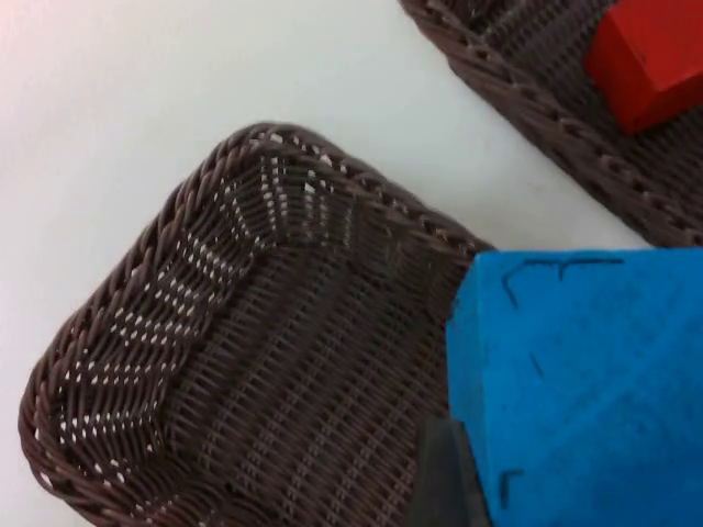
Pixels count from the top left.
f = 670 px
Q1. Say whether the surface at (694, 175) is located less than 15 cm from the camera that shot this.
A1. no

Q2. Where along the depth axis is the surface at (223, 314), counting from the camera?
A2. That's 34.1 cm.

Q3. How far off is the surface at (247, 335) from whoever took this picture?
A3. 33.9 cm, roughly.

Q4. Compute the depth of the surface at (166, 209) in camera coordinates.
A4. The surface at (166, 209) sits about 30.5 cm away.

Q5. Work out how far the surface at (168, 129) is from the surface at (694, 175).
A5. They're about 28.4 cm apart.

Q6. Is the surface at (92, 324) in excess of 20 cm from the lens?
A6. yes

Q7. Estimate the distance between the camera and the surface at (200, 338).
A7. Its depth is about 33.7 cm.

